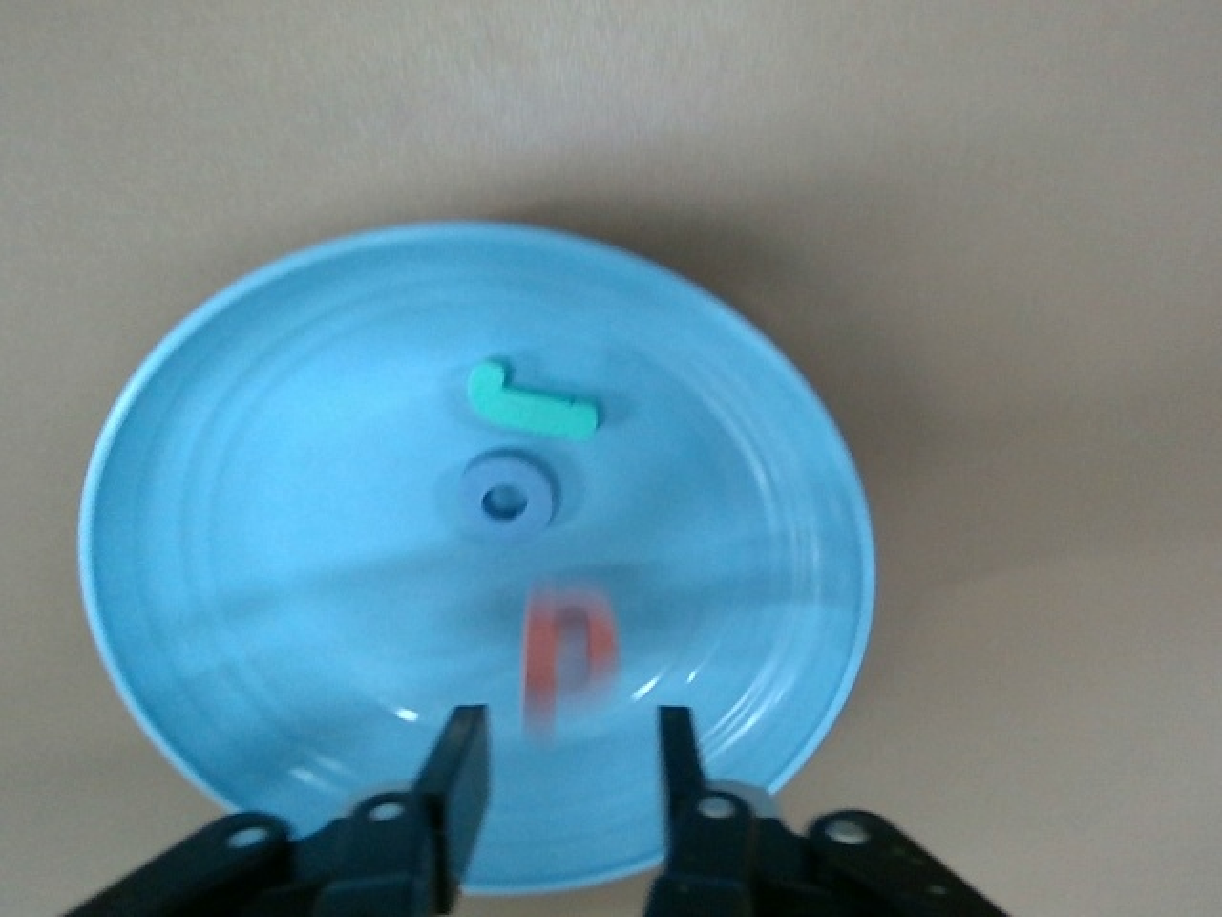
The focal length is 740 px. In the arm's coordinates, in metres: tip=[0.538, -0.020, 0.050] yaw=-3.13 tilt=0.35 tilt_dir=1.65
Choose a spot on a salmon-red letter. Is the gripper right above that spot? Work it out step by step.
Salmon-red letter: at (568, 660)
Going straight down, the gripper lands at: (574, 610)
Offset right in the image ~ -0.003 m
Offset up in the image ~ -0.017 m
Image right, in the arm's axes = (cos(yaw), sin(yaw)) = (cos(-3.13), sin(-3.13)) = (-1.000, -0.012)
Image up, in the arm's axes = (-sin(yaw), cos(yaw)) = (0.012, -1.000)
Move = offset right * image right + offset up * image up = -0.003 * (-1.000, -0.012) + (-0.017) * (0.012, -1.000) = (0.003, 0.017) m
Target = tip + move = (0.538, -0.020) + (0.003, 0.017) = (0.541, -0.003) m
Length of the move = sqrt(0.003**2 + 0.017**2) = 0.017 m
Lined up (within 0.02 m)? 0.017 < 0.02, so yes
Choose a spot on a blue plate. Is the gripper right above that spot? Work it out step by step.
Blue plate: at (249, 535)
Going straight down, the gripper lands at: (574, 610)
Offset right in the image ~ -0.086 m
Offset up in the image ~ 0.028 m
Image right, in the arm's axes = (cos(yaw), sin(yaw)) = (cos(-3.13), sin(-3.13)) = (-1.000, -0.012)
Image up, in the arm's axes = (-sin(yaw), cos(yaw)) = (0.012, -1.000)
Move = offset right * image right + offset up * image up = -0.086 * (-1.000, -0.012) + 0.028 * (0.012, -1.000) = (0.086, -0.027) m
Target = tip + move = (0.538, -0.020) + (0.086, -0.027) = (0.624, -0.047) m
Length of the move = sqrt(0.086**2 + (-0.027)**2) = 0.090 m
Lined up (within 0.02 m)? 0.090 >= 0.02, so no
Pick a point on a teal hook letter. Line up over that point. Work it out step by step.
Teal hook letter: at (531, 405)
Going straight down, the gripper lands at: (574, 610)
Offset right in the image ~ -0.008 m
Offset up in the image ~ 0.062 m
Image right, in the arm's axes = (cos(yaw), sin(yaw)) = (cos(-3.13), sin(-3.13)) = (-1.000, -0.012)
Image up, in the arm's axes = (-sin(yaw), cos(yaw)) = (0.012, -1.000)
Move = offset right * image right + offset up * image up = -0.008 * (-1.000, -0.012) + 0.062 * (0.012, -1.000) = (0.009, -0.062) m
Target = tip + move = (0.538, -0.020) + (0.009, -0.062) = (0.547, -0.082) m
Length of the move = sqrt(0.009**2 + (-0.062)**2) = 0.063 m
Already lined up (within 0.02 m)? 0.063 >= 0.02, so no
